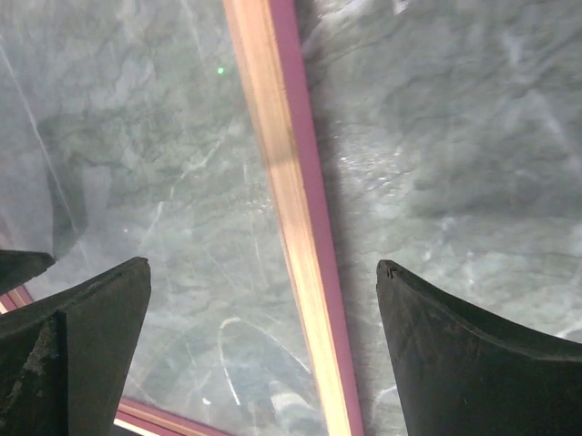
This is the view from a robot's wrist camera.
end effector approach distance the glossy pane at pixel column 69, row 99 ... 9.7 cm.
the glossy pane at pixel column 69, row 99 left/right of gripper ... Left.
